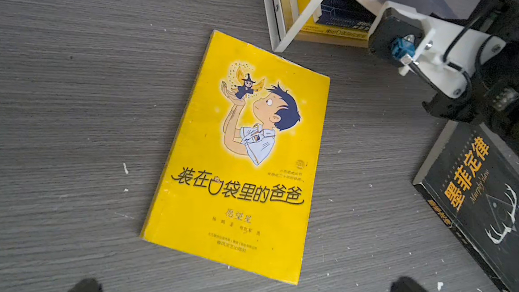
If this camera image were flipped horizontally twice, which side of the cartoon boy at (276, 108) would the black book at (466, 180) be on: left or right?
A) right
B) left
A)
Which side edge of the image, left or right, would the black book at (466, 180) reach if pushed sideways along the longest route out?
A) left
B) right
A)
